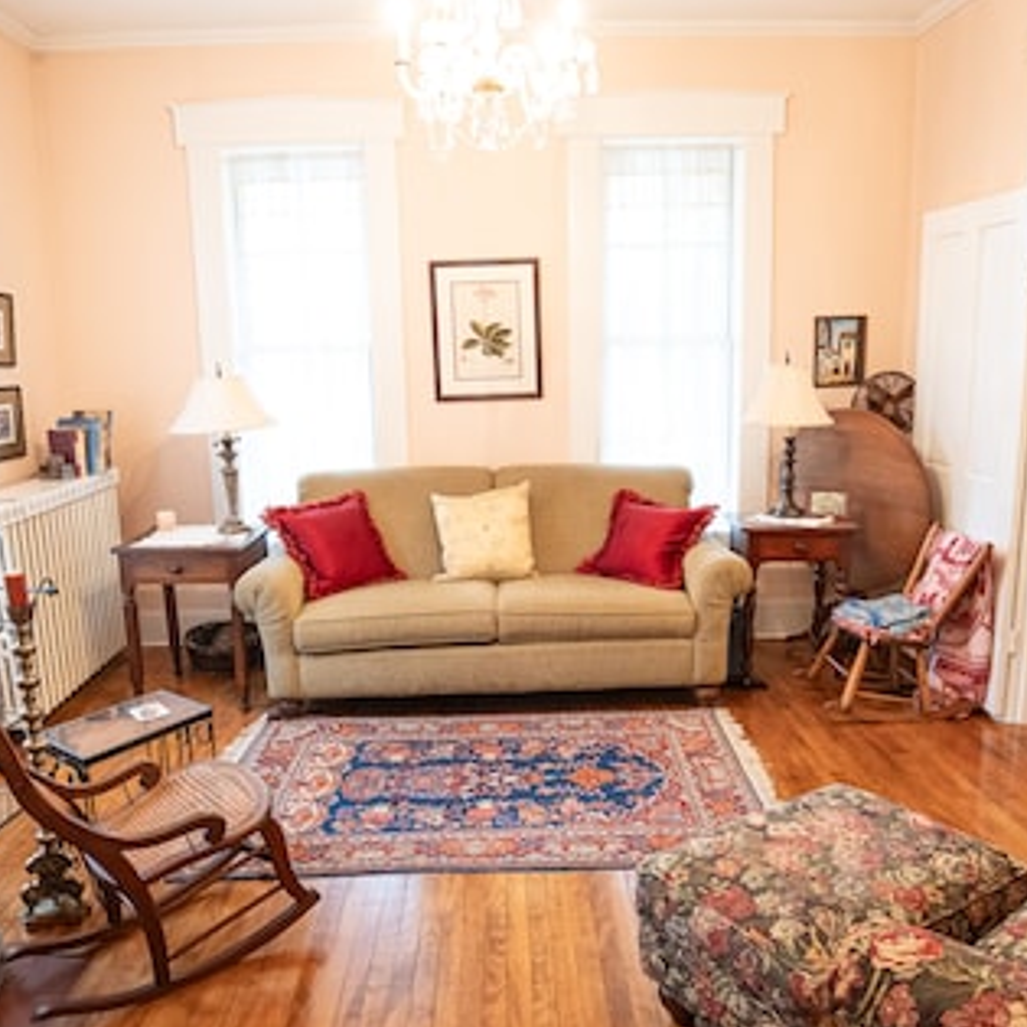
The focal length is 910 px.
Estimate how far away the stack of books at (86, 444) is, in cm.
408.2
